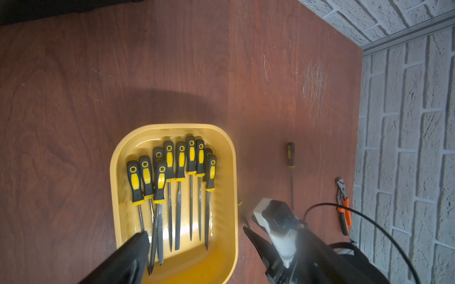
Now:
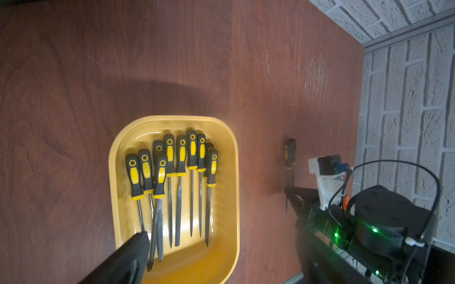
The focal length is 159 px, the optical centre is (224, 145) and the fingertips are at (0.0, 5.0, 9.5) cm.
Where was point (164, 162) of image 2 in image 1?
[163, 168]
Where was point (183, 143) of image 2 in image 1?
[182, 149]
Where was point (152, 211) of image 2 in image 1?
[152, 216]
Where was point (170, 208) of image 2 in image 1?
[170, 212]
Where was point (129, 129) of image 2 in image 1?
[131, 137]
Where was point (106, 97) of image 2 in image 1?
[108, 106]
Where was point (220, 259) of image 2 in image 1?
[220, 262]
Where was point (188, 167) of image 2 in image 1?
[188, 172]
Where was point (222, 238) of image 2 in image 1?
[221, 242]
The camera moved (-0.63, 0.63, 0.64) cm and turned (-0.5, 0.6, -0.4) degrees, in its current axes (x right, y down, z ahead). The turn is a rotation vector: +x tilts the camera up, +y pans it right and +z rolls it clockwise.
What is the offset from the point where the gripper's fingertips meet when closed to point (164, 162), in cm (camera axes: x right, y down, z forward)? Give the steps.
Same point in image 1: (163, 168)
Lens distortion: small
Corrected for the turn = (163, 168) rotated by (0.5, -0.6, 0.4) degrees = (161, 166)
Disparity in y = 166 − 162 = 4 px, too small to triangulate
Depth by eye ≈ 23.0 cm
Right of the camera ≈ -8.7 cm
Down from the camera ≈ 2.3 cm
From the fingertips = (right, down, depth) − fingertips = (-8.7, 2.3, 23.0) − (0.0, 5.0, 9.5) = (-8.7, -2.7, 13.5) cm
Would the fingertips close on that exact spot? no
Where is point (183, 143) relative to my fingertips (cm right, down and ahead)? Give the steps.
Same point in image 1: (182, 149)
Lens distortion: small
Corrected for the turn = (182, 149) rotated by (0.5, -0.6, 0.4) degrees = (180, 147)
Disparity in y = 147 − 143 = 4 px, too small to triangulate
Depth by eye ≈ 25.7 cm
Right of the camera = (x − centre x) × depth / focal length = (183 − 224) × 25.7 / 159 = -6.6 cm
Down from the camera = (y − centre y) × depth / focal length = (143 − 145) × 25.7 / 159 = -0.3 cm
From the fingertips = (right, down, depth) − fingertips = (-6.6, -0.3, 25.7) − (0.0, 5.0, 9.5) = (-6.6, -5.3, 16.2) cm
Would the fingertips close on that exact spot? no
